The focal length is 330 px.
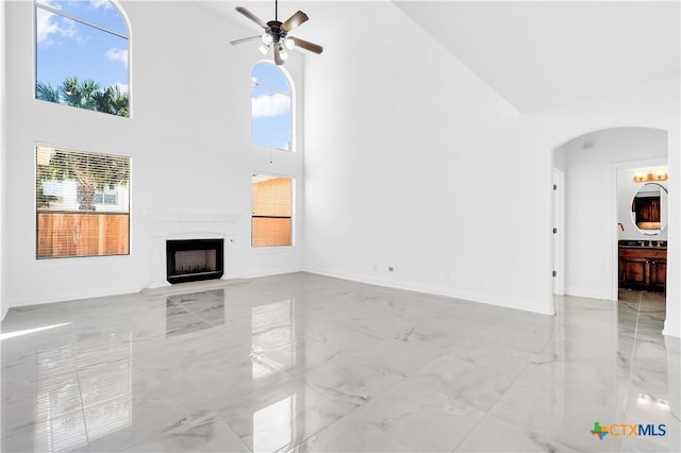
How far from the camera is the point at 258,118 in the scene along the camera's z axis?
7.56 m

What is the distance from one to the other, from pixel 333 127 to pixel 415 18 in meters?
5.07

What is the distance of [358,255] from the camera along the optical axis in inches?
271

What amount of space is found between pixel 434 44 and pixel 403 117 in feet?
4.10

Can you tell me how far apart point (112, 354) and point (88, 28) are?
561 cm

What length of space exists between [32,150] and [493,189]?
684 centimetres

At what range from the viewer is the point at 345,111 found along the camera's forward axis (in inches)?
281

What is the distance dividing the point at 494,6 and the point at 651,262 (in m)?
5.81

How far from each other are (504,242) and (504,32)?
306 centimetres

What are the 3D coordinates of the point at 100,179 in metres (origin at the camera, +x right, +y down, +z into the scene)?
(-4.00, -0.79, 5.45)

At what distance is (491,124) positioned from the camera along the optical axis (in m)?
4.91

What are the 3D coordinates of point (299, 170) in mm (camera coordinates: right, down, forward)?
(-1019, -1389, 8125)

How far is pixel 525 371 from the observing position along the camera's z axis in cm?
265

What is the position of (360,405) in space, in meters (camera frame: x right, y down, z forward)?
(0.13, 1.17, 2.14)

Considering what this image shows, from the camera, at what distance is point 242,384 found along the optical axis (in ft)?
7.97

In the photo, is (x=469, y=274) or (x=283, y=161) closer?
(x=469, y=274)

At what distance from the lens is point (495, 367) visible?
107 inches

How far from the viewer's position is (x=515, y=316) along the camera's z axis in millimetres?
4266

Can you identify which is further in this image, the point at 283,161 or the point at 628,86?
the point at 283,161

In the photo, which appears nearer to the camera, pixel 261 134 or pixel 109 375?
pixel 109 375

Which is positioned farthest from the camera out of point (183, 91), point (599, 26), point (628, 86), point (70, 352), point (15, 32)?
point (183, 91)

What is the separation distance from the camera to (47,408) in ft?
6.91

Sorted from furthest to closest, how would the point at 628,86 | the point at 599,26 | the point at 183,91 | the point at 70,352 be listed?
the point at 183,91
the point at 628,86
the point at 70,352
the point at 599,26
